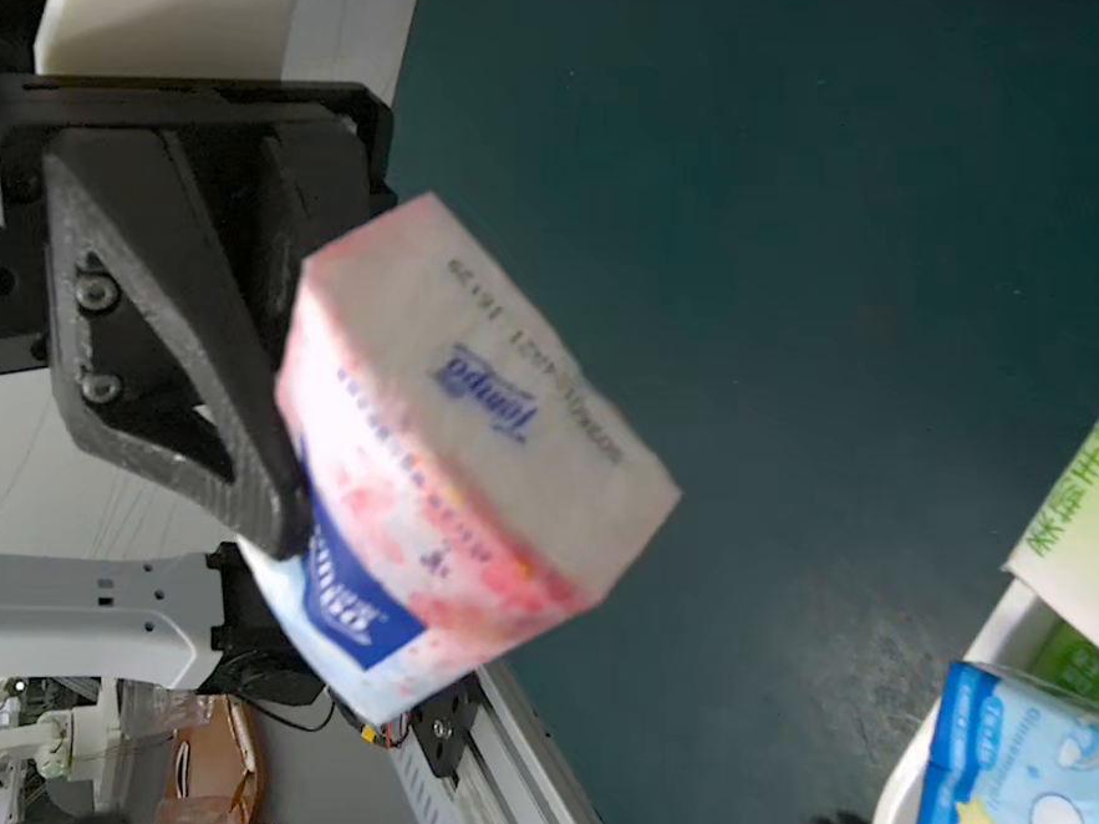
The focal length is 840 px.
[request] I need the width of the pink Tempo pack at (423, 552).
Options: 0.227 meters | 0.047 meters | 0.103 meters | 0.021 meters
[reply] 0.047 meters
[request] How far away does the pink Tempo pack at (423, 552) sit from the point where this was shot?
Options: 0.101 meters | 0.046 meters
[reply] 0.101 meters
